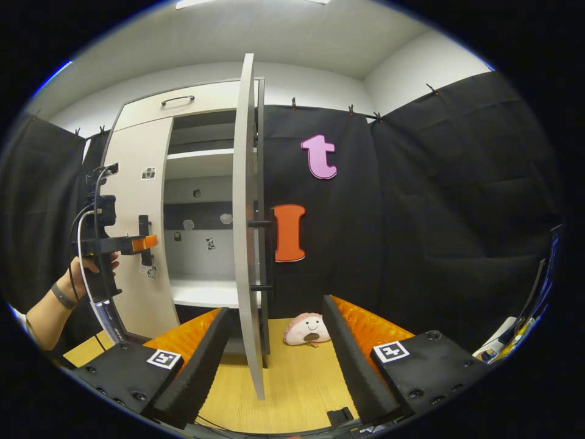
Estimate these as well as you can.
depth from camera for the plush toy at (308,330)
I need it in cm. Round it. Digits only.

74

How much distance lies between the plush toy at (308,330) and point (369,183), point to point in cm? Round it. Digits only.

92

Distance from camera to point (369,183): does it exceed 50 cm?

Yes

